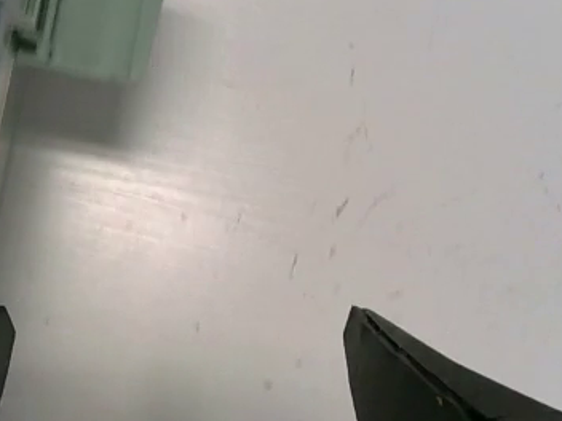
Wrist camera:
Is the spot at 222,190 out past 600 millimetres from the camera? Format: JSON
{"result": false}
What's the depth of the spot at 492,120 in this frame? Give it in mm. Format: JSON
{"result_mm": 411}
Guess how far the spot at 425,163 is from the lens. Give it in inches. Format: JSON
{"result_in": 16}
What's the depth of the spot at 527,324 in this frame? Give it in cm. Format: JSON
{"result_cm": 40}
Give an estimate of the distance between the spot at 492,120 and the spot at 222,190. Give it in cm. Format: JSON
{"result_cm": 18}
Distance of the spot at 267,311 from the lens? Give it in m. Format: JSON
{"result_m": 0.36}
